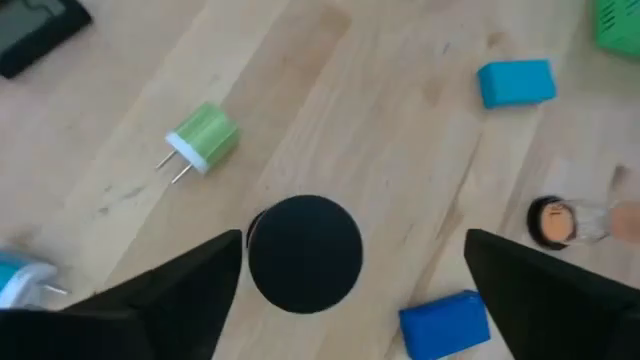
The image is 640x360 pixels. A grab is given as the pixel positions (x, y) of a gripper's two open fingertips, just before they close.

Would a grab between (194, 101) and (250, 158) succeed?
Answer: Yes

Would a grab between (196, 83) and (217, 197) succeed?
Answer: No

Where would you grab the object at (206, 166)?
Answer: [[144, 153], [264, 127]]

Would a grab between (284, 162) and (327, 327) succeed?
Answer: Yes

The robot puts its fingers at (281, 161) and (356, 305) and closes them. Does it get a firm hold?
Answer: Yes

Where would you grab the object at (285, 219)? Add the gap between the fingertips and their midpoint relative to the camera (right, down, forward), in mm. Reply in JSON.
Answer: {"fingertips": [[262, 315], [326, 184]], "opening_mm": 66, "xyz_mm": [-12, 29, 150]}

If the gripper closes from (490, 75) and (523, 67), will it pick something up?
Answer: No

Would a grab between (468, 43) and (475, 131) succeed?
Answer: No

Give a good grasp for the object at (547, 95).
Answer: [[505, 55], [518, 119]]

